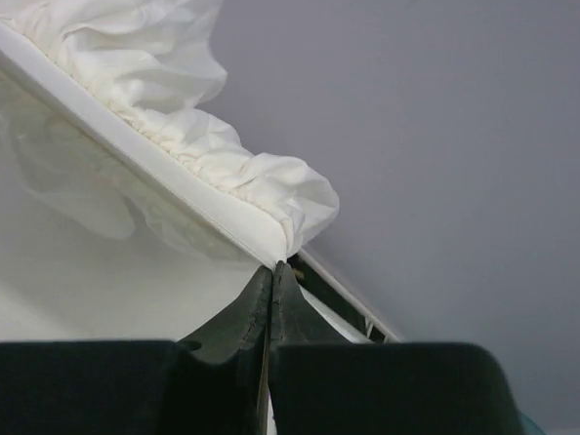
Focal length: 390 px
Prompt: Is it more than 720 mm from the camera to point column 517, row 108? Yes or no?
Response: No

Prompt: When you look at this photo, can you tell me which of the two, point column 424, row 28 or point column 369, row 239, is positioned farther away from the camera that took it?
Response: Point column 369, row 239

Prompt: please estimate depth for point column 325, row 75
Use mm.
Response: 370 mm

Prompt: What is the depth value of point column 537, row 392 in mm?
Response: 507 mm

